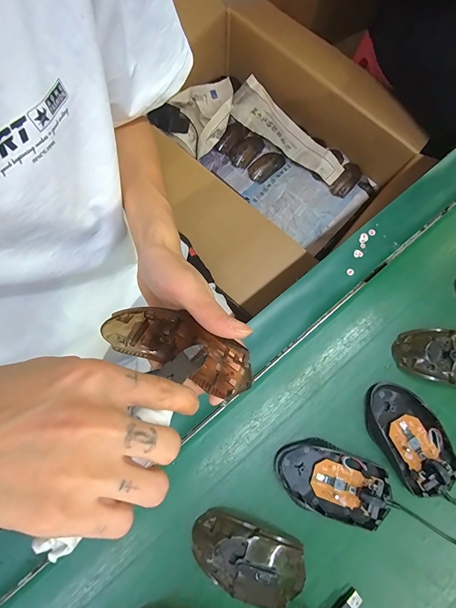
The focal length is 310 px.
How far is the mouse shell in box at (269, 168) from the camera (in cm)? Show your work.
Endpoints: (250, 179), (281, 154)
Physical size ≈ 10.9 cm
Size in pixels = √((281 - 250)² + (179 - 154)²) = 40 px
Depth = focal length × physical size / size in pixels = 310 × 10.9 / 40 = 84.5 cm
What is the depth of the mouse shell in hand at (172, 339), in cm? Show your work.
Endpoints: (111, 315), (252, 378)
Physical size ≈ 11.6 cm
Size in pixels = √((252 - 111)² + (378 - 315)²) = 154 px
Depth = focal length × physical size / size in pixels = 310 × 11.6 / 154 = 23.4 cm
